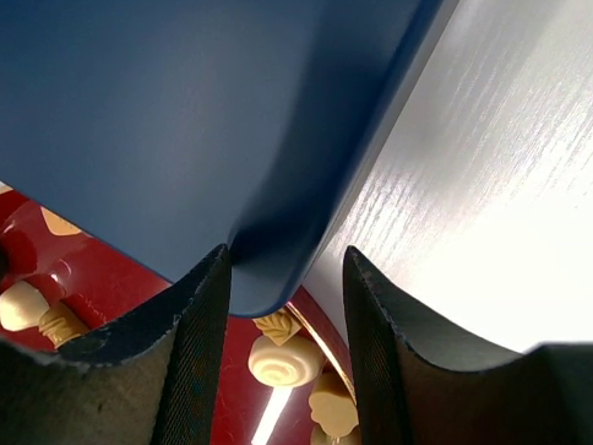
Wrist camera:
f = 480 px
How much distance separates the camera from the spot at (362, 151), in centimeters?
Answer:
The spot at (362, 151) sits about 13.0 cm away.
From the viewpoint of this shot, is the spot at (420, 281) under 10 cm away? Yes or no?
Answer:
no
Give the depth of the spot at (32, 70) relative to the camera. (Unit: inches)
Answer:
About 6.1 in.
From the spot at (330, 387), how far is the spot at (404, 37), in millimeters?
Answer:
Roughly 165 mm in a straight line.
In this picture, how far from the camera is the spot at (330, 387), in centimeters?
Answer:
Maybe 22.6 cm.
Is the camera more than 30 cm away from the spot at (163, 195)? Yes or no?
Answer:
no
